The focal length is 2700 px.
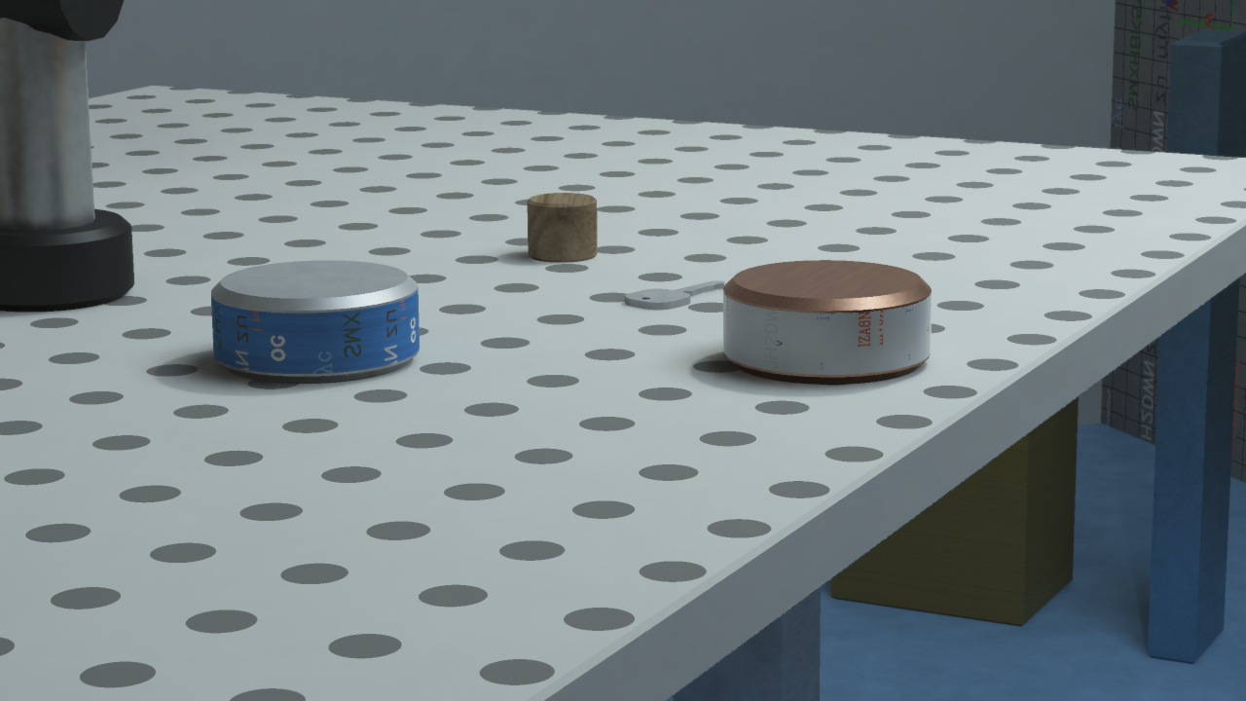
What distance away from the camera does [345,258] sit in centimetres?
133.1

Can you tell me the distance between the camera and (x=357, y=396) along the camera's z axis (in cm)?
106.2

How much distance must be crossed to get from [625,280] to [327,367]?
0.232 m

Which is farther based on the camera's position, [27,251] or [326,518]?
[27,251]

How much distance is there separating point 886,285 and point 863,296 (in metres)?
0.023

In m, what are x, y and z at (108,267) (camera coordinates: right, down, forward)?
(-0.234, -0.038, 1.227)

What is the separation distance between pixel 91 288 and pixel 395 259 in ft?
0.550

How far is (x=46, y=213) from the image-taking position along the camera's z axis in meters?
1.221

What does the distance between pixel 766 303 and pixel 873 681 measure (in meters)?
2.238

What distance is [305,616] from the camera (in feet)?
2.640

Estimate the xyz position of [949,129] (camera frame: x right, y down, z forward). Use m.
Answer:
(0.508, -0.343, 4.188)

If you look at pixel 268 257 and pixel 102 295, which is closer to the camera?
pixel 102 295

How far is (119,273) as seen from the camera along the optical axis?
123.4 centimetres

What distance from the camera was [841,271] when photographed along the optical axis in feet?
3.672

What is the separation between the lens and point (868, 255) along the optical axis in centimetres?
132.7

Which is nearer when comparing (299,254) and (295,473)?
(295,473)

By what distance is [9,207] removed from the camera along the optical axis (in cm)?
122.2
